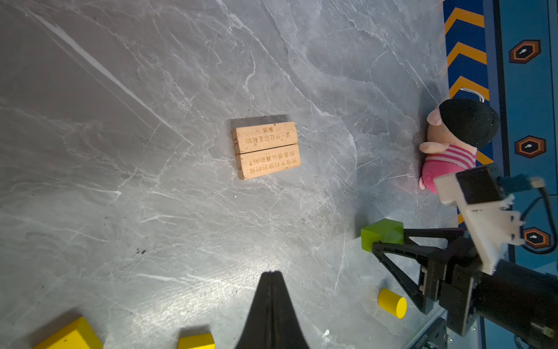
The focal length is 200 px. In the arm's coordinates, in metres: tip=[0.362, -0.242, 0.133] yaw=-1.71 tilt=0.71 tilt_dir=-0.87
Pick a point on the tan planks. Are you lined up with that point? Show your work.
Tan planks: pixel (268, 153)
Where the gripper would land if lowered straight down: (211, 230)
Gap right in the picture: about 0.055 m
Gap up in the picture: about 0.073 m
Picture right, in the arm's axes = (cos(yaw), sin(yaw)) = (cos(-1.71), sin(-1.71)) = (-0.139, -0.990)
Picture up, in the arm's axes = (-sin(yaw), cos(yaw)) = (0.990, -0.139)
Move = gap right * picture right + gap up * picture up = 0.055 * (-0.139, -0.990) + 0.073 * (0.990, -0.139) = (0.065, -0.065) m
Goal = tip + move = (0.362, -0.242) + (0.065, -0.065) = (0.427, -0.307) m
Distance to move = sqrt(0.065^2 + (-0.065)^2) = 0.092 m
Lined up (within 0.02 m)? 0.092 >= 0.02, so no
